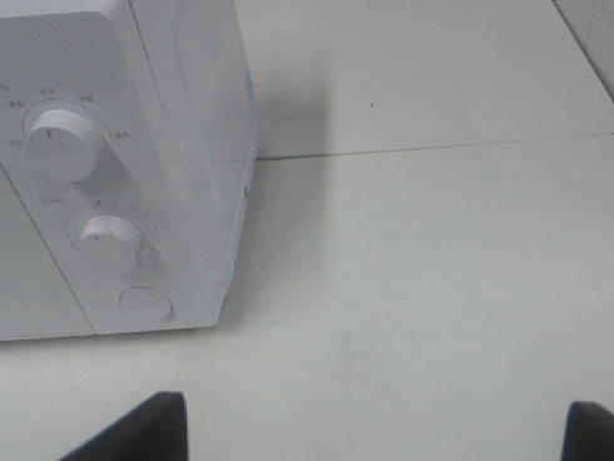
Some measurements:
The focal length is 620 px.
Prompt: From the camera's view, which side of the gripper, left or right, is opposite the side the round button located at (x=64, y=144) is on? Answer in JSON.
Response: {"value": "right"}

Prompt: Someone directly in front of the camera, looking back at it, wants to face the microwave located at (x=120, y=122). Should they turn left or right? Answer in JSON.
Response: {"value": "right"}

